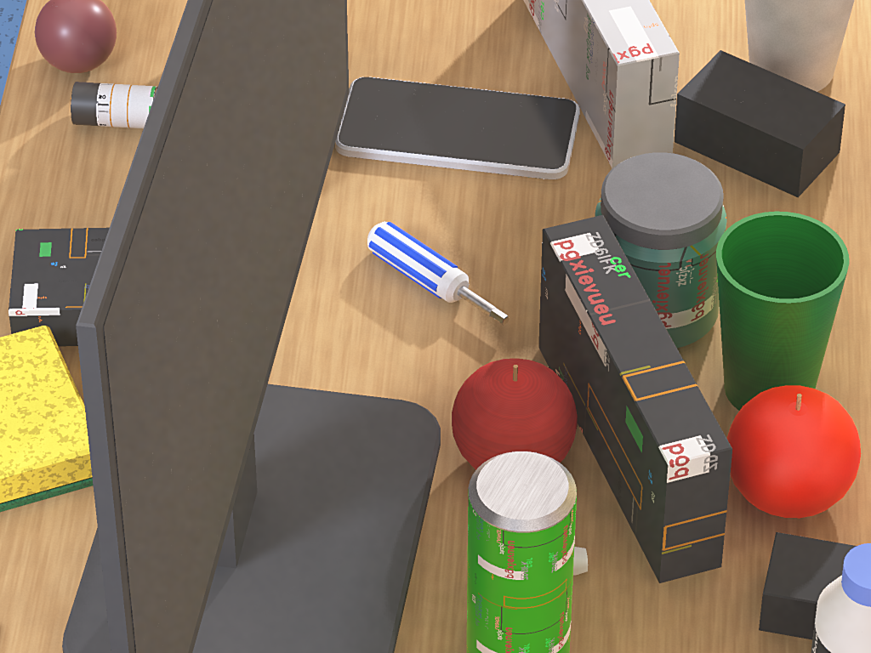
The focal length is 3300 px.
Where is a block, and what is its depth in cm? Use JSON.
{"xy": [759, 123], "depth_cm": 194.6}
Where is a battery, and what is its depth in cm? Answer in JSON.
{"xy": [111, 105], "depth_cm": 198.4}
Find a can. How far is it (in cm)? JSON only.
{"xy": [520, 555], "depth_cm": 160.9}
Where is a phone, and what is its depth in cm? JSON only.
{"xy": [458, 127], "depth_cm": 198.9}
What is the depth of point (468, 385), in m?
1.773
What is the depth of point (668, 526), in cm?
171.3
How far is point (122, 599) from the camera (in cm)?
140.5
